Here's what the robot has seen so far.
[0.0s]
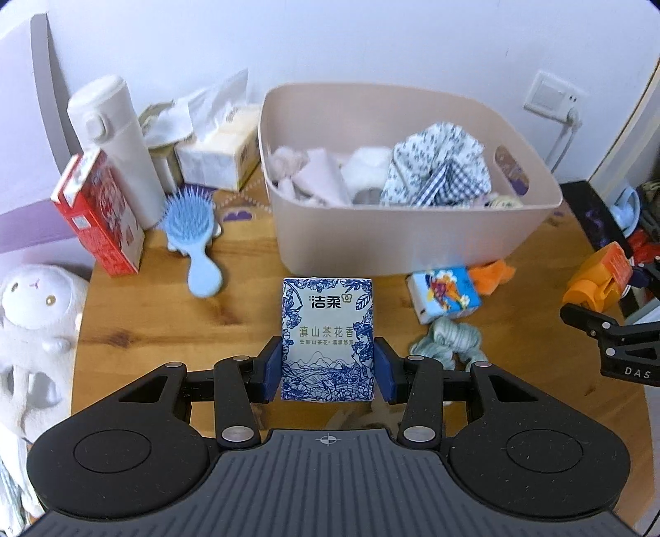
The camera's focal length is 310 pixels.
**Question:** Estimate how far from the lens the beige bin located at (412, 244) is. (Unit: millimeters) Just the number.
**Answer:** 249

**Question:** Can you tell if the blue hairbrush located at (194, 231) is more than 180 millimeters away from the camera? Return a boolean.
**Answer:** true

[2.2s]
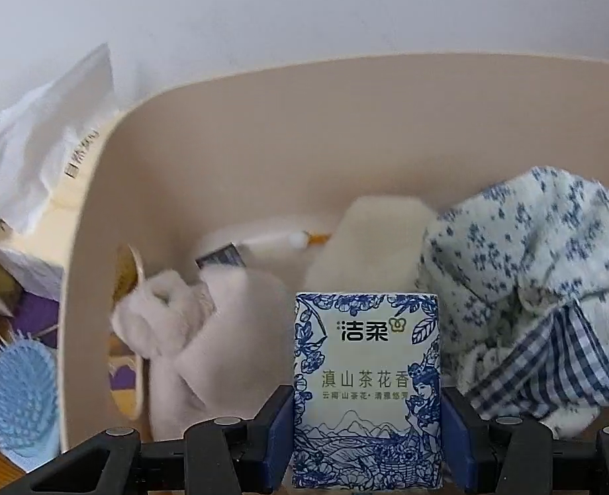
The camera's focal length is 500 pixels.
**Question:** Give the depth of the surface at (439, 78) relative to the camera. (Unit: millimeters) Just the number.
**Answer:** 234

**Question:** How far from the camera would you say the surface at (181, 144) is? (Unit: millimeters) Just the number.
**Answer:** 241

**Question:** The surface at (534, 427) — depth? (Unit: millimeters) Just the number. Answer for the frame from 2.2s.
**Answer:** 92

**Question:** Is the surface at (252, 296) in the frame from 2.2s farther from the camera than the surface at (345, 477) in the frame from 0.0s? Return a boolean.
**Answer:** true

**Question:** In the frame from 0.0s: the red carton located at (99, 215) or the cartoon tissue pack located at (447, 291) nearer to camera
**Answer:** red carton

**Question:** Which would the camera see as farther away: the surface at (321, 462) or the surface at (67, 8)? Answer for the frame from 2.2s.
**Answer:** surface at (67, 8)

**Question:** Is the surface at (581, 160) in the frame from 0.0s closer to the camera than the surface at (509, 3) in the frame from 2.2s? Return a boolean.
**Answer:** false

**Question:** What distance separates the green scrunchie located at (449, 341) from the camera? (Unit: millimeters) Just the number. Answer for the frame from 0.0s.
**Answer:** 261

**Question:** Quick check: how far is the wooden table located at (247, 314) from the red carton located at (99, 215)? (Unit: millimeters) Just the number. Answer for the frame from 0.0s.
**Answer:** 168

